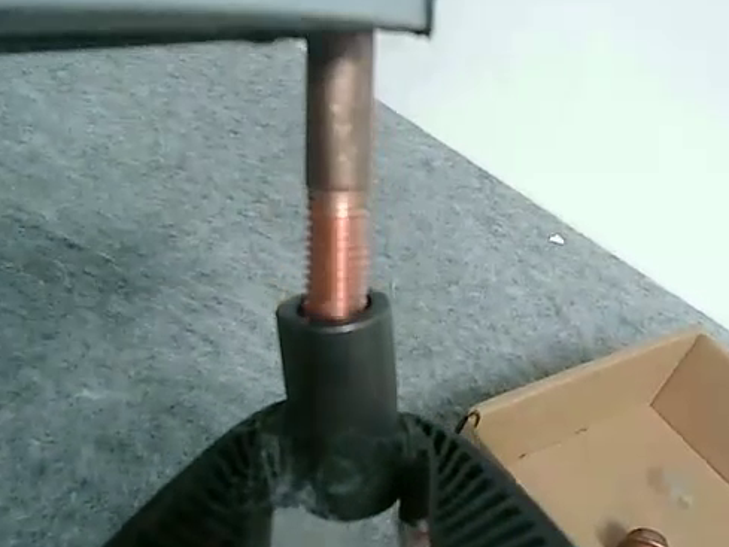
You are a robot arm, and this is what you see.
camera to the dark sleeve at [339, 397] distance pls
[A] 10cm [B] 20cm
A
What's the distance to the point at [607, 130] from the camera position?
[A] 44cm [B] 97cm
A
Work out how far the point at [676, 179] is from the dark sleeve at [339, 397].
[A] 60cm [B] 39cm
B
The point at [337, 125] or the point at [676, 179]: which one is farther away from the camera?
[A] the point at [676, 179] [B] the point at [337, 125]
A
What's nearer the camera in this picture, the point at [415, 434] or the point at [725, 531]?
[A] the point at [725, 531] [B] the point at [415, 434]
B
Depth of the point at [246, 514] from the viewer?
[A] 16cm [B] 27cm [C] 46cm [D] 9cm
D
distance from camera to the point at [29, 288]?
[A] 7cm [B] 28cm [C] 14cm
B
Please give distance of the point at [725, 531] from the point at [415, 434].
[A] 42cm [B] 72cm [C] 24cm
C
